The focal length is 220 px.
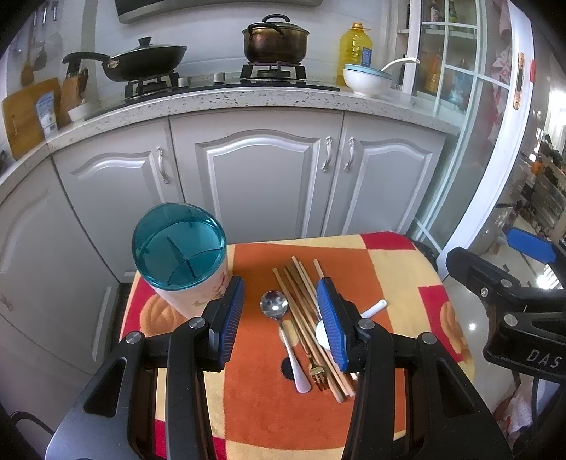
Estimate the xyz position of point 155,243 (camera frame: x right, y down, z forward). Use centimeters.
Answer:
(-16.8, 1.6, 26.2)

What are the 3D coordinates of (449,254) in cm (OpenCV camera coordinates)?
(10.1, 1.4, 10.1)

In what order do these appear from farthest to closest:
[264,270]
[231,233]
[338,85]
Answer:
1. [338,85]
2. [231,233]
3. [264,270]

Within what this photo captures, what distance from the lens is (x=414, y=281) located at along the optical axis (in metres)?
0.358

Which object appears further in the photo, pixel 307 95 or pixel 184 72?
pixel 184 72

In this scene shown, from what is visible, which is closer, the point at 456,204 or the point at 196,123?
the point at 196,123

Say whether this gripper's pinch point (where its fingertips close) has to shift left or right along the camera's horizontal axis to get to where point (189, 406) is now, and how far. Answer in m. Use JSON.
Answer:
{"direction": "left", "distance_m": 0.024}

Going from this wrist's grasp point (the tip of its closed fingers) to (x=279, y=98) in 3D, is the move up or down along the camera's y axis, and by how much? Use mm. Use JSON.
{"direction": "up", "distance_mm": 333}

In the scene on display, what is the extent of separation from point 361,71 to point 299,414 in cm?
72.1

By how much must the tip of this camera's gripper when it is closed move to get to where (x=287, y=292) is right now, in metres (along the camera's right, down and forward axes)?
(0.011, 0.060, 0.201)

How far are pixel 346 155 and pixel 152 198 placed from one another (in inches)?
22.68

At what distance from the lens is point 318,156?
57.0cm

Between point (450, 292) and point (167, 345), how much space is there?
1.355 m

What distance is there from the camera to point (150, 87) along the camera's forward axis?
527 mm

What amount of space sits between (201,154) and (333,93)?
36.2cm

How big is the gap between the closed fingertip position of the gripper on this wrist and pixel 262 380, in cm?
19.3

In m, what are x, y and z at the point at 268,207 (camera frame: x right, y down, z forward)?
(-0.035, -0.074, 0.662)

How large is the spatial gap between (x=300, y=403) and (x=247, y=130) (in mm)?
551

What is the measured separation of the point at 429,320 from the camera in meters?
0.294

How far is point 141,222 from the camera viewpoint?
243 millimetres

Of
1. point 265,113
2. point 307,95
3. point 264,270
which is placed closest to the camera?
point 264,270

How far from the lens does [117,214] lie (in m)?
0.564

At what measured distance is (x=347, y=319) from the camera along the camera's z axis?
8.2 centimetres

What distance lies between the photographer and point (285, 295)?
0.328 metres

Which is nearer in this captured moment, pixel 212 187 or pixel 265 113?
pixel 265 113

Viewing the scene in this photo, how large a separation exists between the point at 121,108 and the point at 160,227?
1.396 feet

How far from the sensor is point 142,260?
0.227 meters
